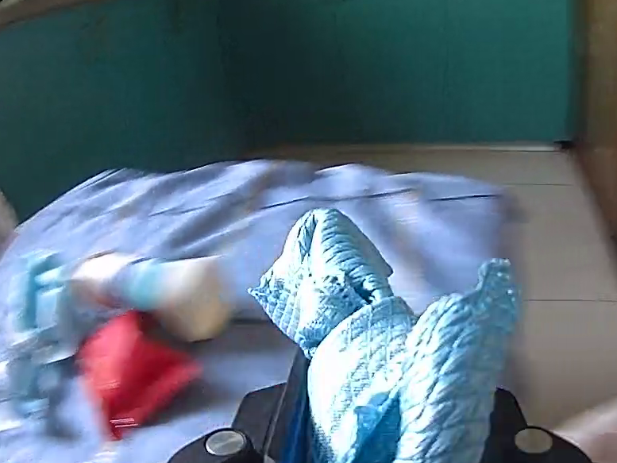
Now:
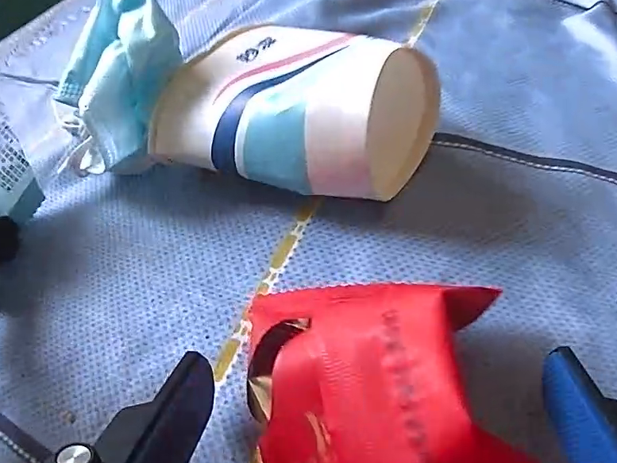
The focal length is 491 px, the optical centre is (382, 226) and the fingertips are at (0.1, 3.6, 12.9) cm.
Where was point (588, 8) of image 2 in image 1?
[350, 198]
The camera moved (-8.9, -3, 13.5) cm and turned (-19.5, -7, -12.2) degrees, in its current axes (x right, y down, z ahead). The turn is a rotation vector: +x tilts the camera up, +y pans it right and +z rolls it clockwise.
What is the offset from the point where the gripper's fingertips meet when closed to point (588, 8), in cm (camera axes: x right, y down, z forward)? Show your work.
Same point in image 1: (350, 198)
Lens distortion: too large to triangulate
Estimated depth: about 27.6 cm
Right of the camera: about 13.5 cm
Down from the camera: about -14.2 cm
Offset = (right, down, depth) - fingertips = (13.5, -14.2, 27.6) - (0.1, 3.6, 12.9) = (13.4, -17.8, 14.7) cm
If I closed now, would that point be between the fingertips? no
